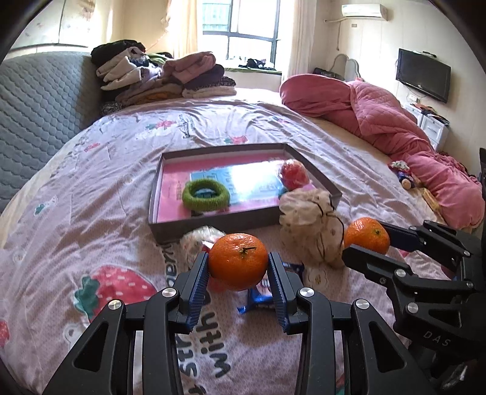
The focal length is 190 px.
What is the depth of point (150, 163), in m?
0.390
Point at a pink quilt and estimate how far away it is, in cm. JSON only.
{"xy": [379, 115], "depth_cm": 55.3}
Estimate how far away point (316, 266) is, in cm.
21.2
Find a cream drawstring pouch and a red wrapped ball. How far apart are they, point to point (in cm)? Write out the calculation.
Cream drawstring pouch: at (309, 228), depth ≈ 21.3 cm
Red wrapped ball: at (293, 174), depth ≈ 29.6 cm
Gap in the image plane ≈ 7.9 cm
Depth gap = 29.6 − 21.3 = 8.3 cm
Total distance = √(gap in the image plane² + depth gap²) = √(7.9² + 8.3²) = 11.5 cm
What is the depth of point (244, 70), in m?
2.310
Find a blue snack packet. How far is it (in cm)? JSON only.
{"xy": [261, 299], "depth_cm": 16.4}
